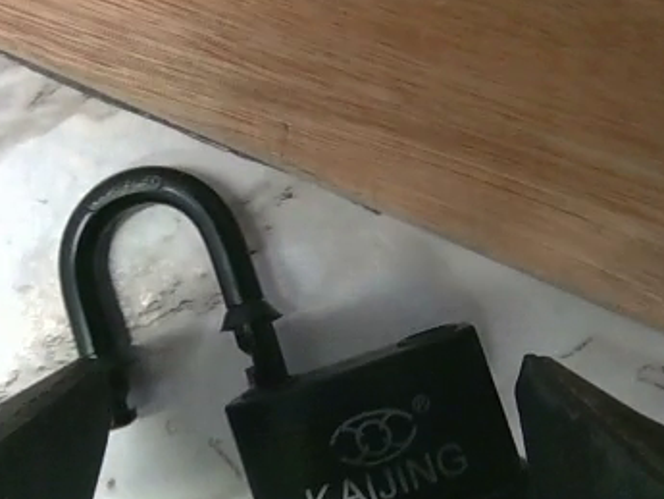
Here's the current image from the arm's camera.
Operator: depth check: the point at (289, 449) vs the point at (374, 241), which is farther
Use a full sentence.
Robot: Of the point at (289, 449) and the point at (374, 241), the one sitting further away is the point at (374, 241).
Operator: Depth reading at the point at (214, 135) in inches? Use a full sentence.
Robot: In this image, the depth of the point at (214, 135) is roughly 6.4 in.
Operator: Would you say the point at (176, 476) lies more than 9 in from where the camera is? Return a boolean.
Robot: false
